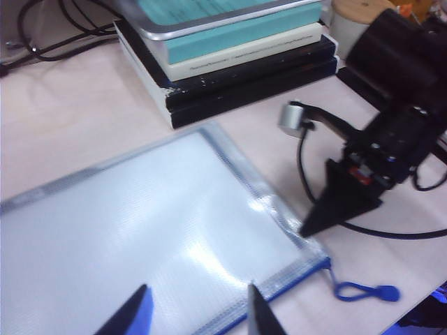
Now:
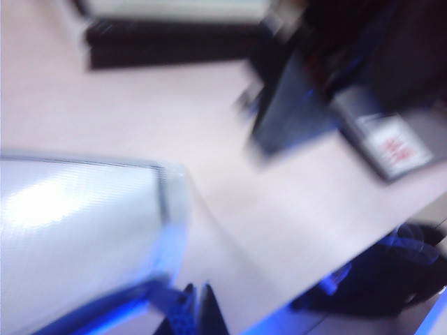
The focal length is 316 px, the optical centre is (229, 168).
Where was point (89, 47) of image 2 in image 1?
[170, 113]
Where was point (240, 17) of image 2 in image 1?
[293, 48]
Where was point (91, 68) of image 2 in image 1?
[174, 128]
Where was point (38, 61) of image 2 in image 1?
[131, 132]
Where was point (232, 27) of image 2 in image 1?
[287, 60]
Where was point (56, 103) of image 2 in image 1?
[150, 166]
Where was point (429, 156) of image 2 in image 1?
out of view
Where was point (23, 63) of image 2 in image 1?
[120, 137]
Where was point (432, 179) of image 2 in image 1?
out of view
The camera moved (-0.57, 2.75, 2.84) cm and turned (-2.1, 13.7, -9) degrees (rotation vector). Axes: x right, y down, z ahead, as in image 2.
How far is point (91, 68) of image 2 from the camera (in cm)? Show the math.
In image 1: (174, 128)
Lens distortion: small
Without the rotation = (174, 128) rotated by (2.1, -13.7, 9) degrees = (100, 98)
Shift in y = 98 - 68 = 30 px
Pixels from centre = 98 - 168 = -70 px
Depth = (focal length * move down - pixels from centre * move ahead) / shift = (316 * 2.75 - (-70) * 2.84) / 30 = (869 - (-198.8)) / 30 = 1067.8 / 30 = 35.6 cm
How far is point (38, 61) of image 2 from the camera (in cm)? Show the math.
In image 1: (131, 132)
Lens distortion: small
Without the rotation = (131, 132) rotated by (2.1, -13.7, 9) degrees = (48, 92)
Shift in y = 92 - 61 = 31 px
Pixels from centre = 92 - 168 = -76 px
Depth = (focal length * move down - pixels from centre * move ahead) / shift = (316 * 2.75 - (-76) * 2.84) / 31 = (869 - (-215.84)) / 31 = 1084.84 / 31 = 35.0 cm
